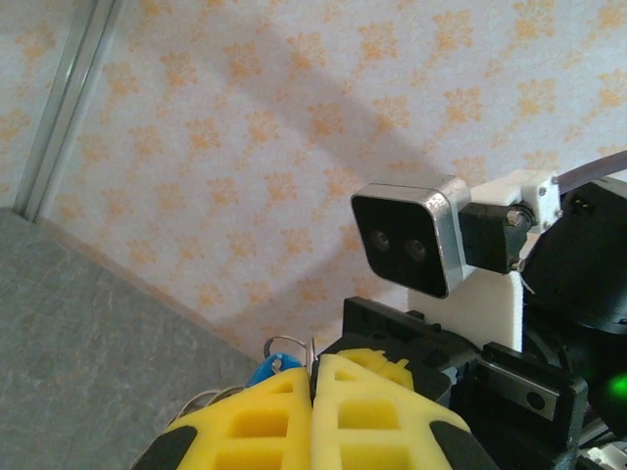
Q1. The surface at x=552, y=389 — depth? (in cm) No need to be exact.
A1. 13 centimetres from the camera.

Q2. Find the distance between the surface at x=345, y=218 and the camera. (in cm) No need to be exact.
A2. Roughly 61 centimetres.

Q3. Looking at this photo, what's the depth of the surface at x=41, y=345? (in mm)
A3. Roughly 489 millimetres.

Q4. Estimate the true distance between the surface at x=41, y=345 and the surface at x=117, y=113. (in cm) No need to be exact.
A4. Estimated: 35 centimetres.

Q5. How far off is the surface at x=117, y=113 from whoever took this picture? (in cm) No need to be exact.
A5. 59 centimetres or so.

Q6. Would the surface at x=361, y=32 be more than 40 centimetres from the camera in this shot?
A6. Yep.

